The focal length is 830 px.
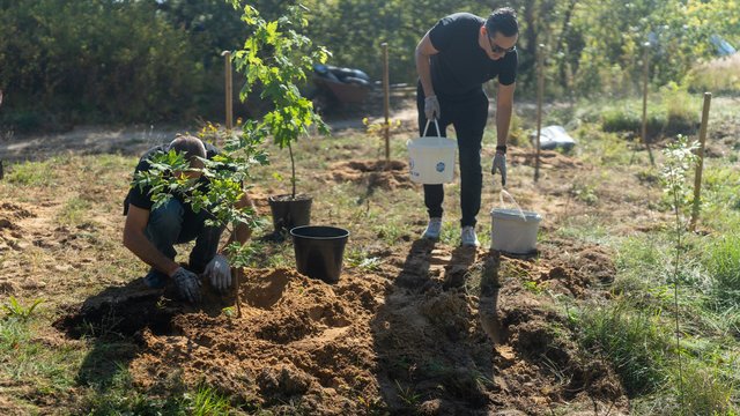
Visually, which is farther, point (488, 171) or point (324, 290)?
point (488, 171)

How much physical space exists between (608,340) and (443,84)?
217 centimetres

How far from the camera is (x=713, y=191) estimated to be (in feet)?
26.9

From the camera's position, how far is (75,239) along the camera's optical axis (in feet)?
18.9

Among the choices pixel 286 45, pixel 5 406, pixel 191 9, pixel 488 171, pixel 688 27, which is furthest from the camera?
pixel 688 27

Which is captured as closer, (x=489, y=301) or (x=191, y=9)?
(x=489, y=301)

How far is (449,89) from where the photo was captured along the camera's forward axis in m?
5.63

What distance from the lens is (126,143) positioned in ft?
32.3

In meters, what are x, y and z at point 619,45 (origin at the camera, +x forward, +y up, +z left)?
(16.73, 3.29, -5.04)

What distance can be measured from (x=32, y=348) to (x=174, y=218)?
3.47ft

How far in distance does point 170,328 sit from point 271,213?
2.74 m

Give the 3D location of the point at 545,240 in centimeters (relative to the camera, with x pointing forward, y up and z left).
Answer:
(618, -25, -131)

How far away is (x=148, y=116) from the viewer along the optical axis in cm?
1157

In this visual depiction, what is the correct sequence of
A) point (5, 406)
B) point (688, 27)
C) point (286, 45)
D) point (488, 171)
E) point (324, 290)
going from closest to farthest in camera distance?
point (5, 406)
point (324, 290)
point (286, 45)
point (488, 171)
point (688, 27)

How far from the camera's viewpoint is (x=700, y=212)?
671 centimetres

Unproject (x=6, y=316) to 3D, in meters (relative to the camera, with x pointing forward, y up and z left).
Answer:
(4.16, -0.54, 1.83)

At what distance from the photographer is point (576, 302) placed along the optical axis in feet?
15.7

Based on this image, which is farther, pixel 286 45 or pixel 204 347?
pixel 286 45

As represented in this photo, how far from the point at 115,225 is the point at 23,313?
6.83 ft

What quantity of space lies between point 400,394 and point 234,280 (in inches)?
46.1

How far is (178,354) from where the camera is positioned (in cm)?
378

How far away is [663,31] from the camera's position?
52.9 feet

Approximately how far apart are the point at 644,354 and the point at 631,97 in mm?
10735
